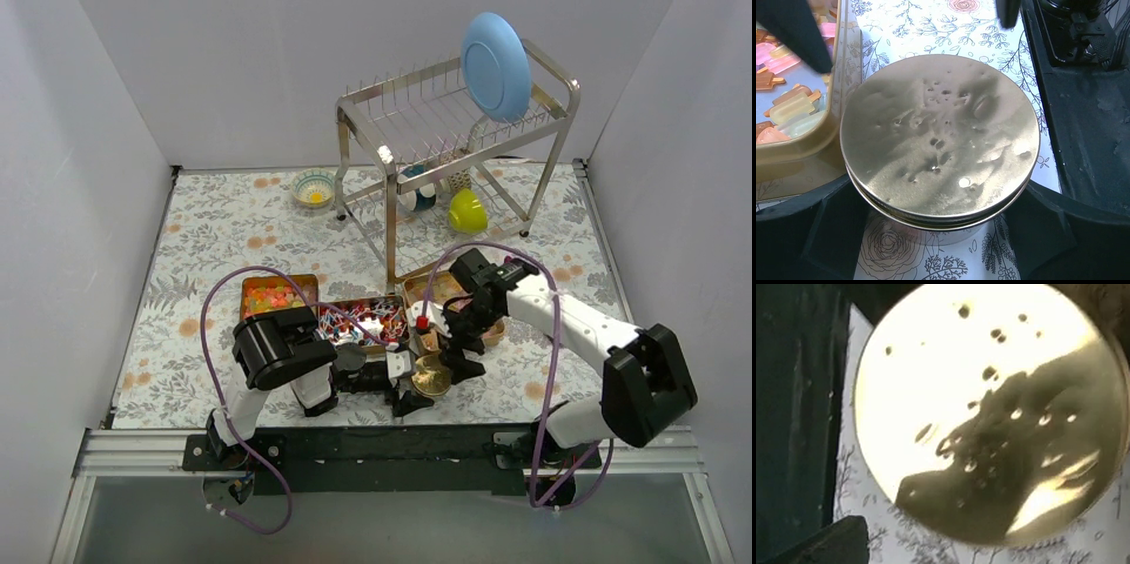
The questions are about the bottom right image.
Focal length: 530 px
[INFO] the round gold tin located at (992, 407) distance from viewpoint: 15.1cm
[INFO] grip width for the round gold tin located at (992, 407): 7.9cm
